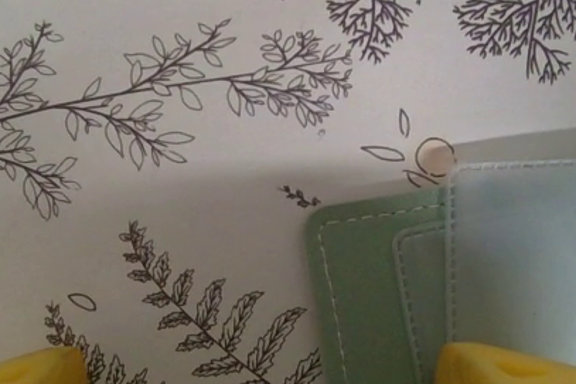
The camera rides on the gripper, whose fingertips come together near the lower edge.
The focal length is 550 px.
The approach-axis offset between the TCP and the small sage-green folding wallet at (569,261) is 12 mm.
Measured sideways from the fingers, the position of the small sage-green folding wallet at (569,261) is 54 mm to the right.
